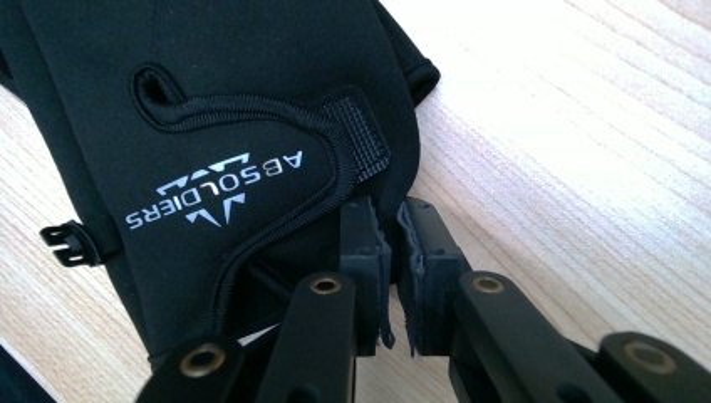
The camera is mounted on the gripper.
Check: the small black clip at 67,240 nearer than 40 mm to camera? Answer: No.
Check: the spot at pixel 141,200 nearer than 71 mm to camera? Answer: No.
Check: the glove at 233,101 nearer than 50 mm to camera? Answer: No.
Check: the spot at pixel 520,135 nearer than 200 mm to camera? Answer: Yes.
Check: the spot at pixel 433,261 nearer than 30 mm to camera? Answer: No.
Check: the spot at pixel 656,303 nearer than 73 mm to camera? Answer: No.
